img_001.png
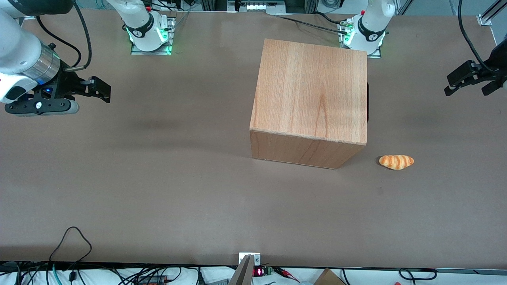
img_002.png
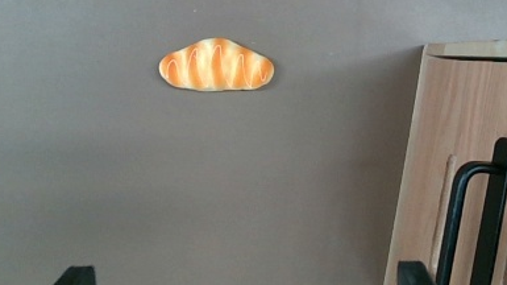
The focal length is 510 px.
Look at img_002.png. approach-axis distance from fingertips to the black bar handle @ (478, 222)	0.236 m
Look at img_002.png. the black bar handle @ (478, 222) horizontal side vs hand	right
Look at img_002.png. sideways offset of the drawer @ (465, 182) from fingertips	0.149 m right
